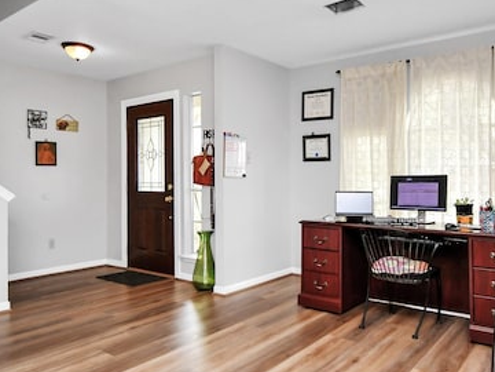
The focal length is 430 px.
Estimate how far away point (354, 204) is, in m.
3.943
